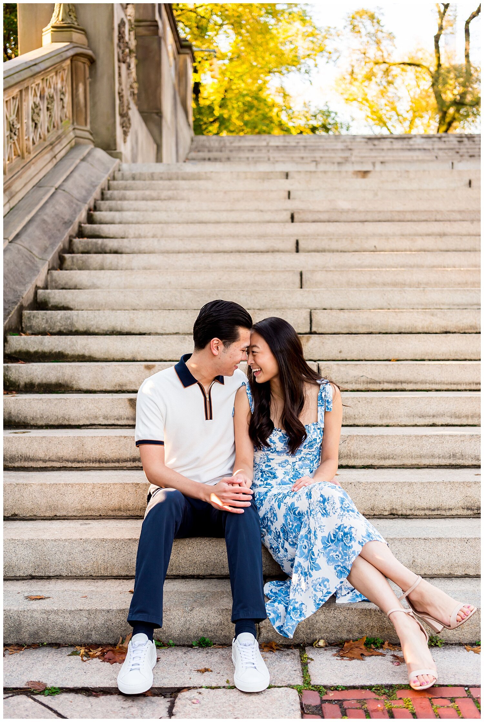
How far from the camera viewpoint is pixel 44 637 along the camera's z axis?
268 centimetres

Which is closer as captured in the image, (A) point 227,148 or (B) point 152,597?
(B) point 152,597

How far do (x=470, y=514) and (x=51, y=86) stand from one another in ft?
20.2

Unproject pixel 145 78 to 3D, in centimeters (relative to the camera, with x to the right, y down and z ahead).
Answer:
(-193, -566, 1228)

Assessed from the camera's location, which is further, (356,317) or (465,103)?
(465,103)

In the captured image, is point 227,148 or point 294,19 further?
point 294,19

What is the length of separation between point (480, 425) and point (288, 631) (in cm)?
192

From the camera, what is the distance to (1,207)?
4125 mm

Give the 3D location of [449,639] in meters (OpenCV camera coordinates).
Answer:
(0.90, 1.20, 2.64)

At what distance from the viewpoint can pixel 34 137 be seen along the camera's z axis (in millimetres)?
6160

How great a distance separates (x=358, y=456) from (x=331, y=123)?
25602mm

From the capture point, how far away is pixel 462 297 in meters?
4.84

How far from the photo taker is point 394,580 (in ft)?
8.32

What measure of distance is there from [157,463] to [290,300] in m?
2.43

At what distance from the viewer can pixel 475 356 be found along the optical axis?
4.41 m

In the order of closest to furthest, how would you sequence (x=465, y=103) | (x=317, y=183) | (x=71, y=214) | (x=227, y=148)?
(x=71, y=214) → (x=317, y=183) → (x=227, y=148) → (x=465, y=103)

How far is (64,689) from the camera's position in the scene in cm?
233

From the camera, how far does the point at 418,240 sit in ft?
18.7

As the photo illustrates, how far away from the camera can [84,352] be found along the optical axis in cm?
446

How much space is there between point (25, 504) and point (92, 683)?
122 cm

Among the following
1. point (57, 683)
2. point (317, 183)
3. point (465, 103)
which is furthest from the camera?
point (465, 103)

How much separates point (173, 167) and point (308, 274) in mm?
3650

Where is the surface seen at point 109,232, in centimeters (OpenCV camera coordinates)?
(-132, -127, 609)
